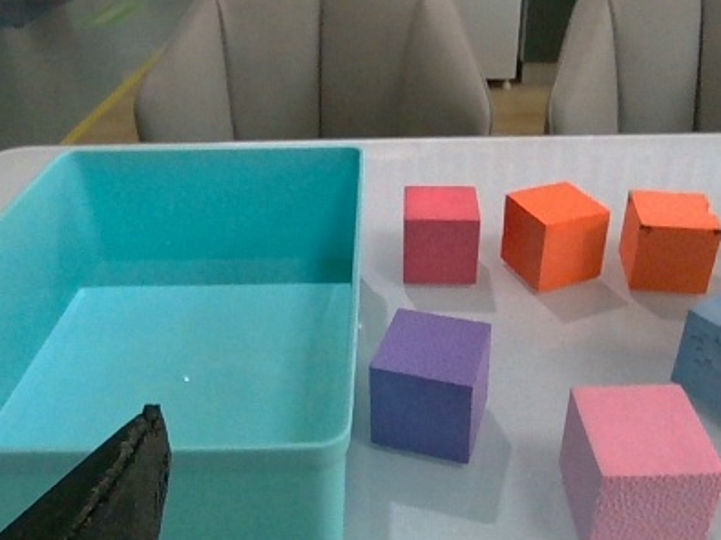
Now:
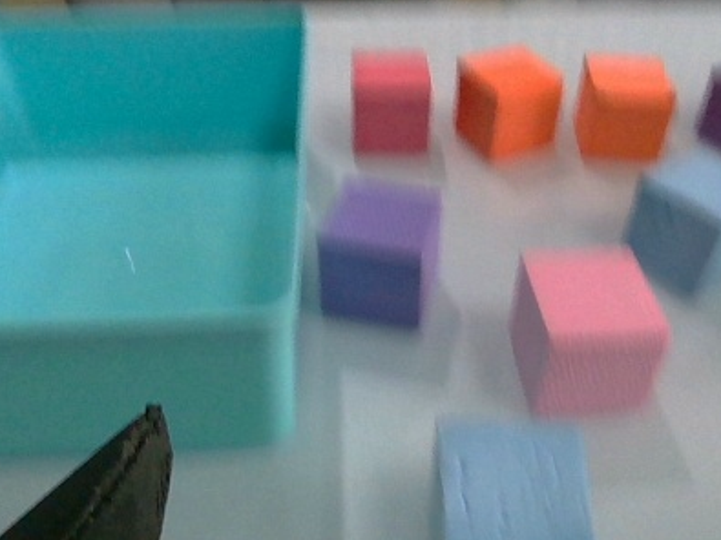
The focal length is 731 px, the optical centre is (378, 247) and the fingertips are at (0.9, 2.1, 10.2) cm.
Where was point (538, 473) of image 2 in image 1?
out of view
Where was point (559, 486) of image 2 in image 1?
out of view
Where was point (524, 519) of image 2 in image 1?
out of view
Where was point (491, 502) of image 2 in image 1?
out of view
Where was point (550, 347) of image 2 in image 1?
[602, 486]
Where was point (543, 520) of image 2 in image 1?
out of view
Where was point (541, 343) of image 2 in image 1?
[593, 481]
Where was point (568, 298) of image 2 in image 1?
[620, 434]
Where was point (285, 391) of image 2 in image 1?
[334, 524]
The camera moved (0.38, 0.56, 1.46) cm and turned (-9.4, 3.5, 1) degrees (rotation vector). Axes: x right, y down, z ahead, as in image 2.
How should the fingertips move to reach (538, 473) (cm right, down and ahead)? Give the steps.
Same point in image 1: out of view, so can't triangulate
Depth ≈ 28.3 cm
Right of the camera = (x − centre x) × depth / focal length = (538 − 378) × 28.3 / 731 = 6.2 cm
Down from the camera = (y − centre y) × depth / focal length = (473 − 247) × 28.3 / 731 = 8.7 cm
From the fingertips = (right, down, depth) − fingertips = (6.2, 8.7, 28.3) − (0.9, 2.1, 10.2) = (5.3, 6.6, 18.1) cm
Between the fingers? no
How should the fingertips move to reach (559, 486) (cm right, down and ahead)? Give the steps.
Same point in image 1: out of view, so can't triangulate
Depth ≈ 27.8 cm
Right of the camera = (x − centre x) × depth / focal length = (559 − 378) × 27.8 / 731 = 6.9 cm
Down from the camera = (y − centre y) × depth / focal length = (486 − 247) × 27.8 / 731 = 9.1 cm
From the fingertips = (right, down, depth) − fingertips = (6.9, 9.1, 27.8) − (0.9, 2.1, 10.2) = (6.0, 7.0, 17.6) cm
Between the fingers? no
